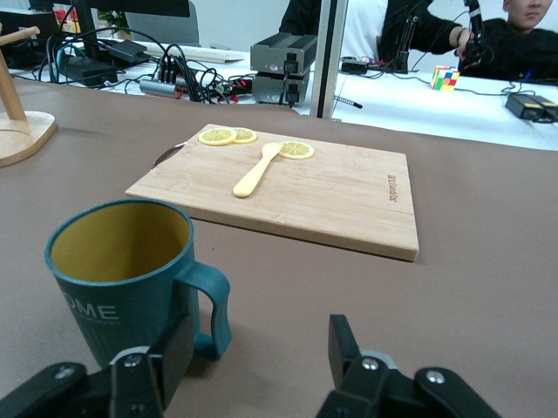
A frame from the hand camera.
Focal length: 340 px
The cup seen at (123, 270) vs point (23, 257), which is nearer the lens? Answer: Should be the cup seen at (123, 270).
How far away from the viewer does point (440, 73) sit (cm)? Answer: It's about 98.6 cm away.
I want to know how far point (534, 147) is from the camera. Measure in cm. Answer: Roughly 65.3 cm.
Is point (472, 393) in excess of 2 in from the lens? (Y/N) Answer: Y
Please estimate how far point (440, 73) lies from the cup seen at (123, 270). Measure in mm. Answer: Just about 1040 mm.
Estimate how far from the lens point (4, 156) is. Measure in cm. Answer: Roughly 45.3 cm.
